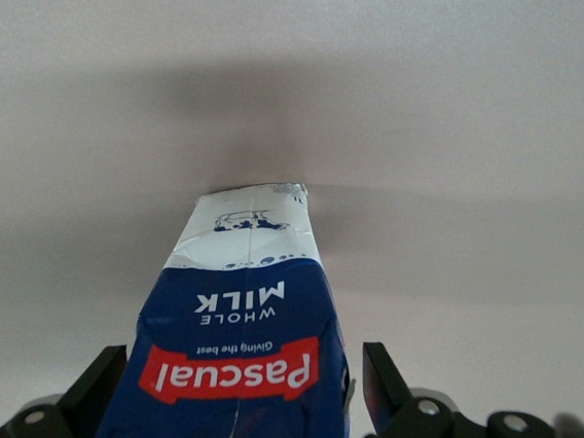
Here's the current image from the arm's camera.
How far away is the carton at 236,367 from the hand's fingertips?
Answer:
about 4.1 cm
